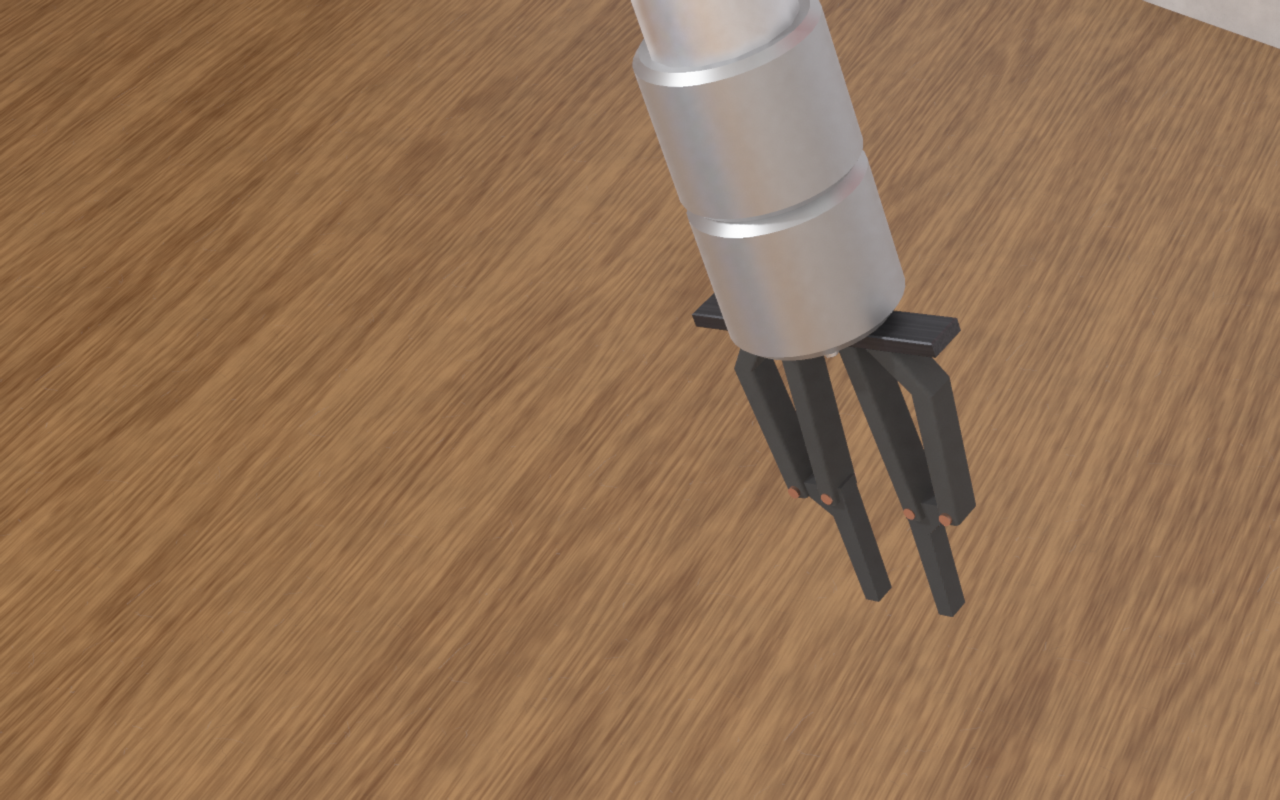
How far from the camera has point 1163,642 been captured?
87.03 inches

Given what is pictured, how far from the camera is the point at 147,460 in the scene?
2581 millimetres

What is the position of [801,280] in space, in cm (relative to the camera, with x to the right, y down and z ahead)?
(5.2, -3.9, 84.6)

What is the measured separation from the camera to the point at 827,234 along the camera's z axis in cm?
84.1

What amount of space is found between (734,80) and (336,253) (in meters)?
2.155

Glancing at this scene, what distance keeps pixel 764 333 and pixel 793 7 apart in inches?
4.30

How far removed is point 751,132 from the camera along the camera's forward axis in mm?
818

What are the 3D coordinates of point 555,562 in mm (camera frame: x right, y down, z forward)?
(-77, 147, 2378)

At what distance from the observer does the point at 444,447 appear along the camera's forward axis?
2.562m

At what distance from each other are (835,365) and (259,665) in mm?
694

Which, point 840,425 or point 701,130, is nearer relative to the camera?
point 701,130

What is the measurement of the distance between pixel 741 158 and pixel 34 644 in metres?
1.635

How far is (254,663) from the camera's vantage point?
2.279m

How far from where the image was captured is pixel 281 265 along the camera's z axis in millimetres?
2916

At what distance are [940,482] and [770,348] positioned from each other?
7.9cm

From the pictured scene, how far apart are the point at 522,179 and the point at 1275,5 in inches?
37.35

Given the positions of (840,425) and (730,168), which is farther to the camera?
(840,425)

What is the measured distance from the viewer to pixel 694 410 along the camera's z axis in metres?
2.587

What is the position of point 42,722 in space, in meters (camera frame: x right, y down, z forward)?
(-0.508, 0.274, 2.228)

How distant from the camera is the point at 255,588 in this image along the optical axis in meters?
2.377

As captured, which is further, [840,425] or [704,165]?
[840,425]
